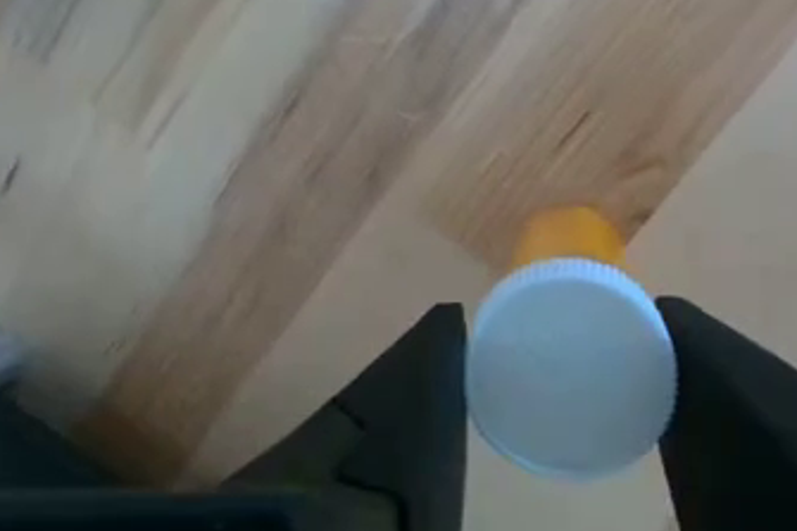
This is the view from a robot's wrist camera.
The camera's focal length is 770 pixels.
[request] Find the true width of the white cap. (Unit: centimeters)
[reply] 2.4 centimeters.
